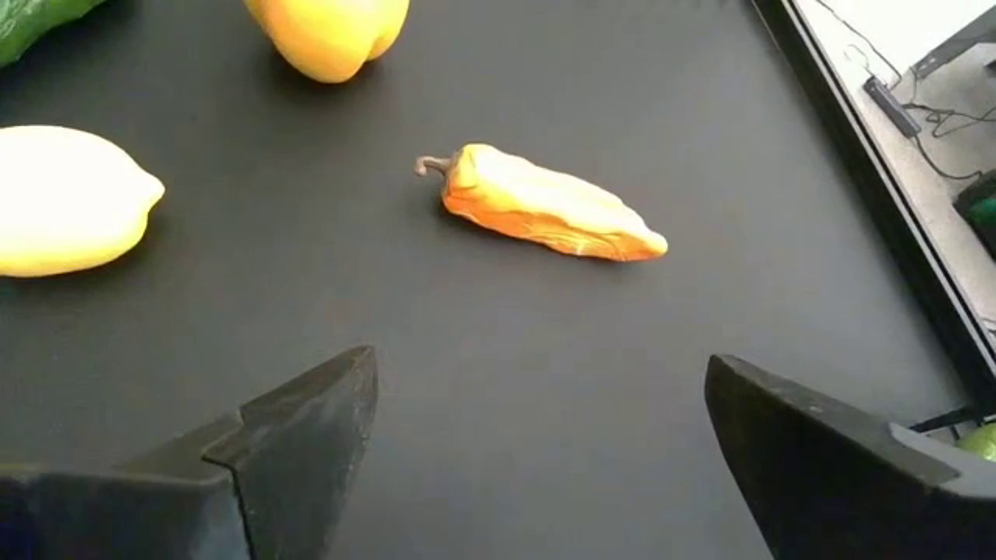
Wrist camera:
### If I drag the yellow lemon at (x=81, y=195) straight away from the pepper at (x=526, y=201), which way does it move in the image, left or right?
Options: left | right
left

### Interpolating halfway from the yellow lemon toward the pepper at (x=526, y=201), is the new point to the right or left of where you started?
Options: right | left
right

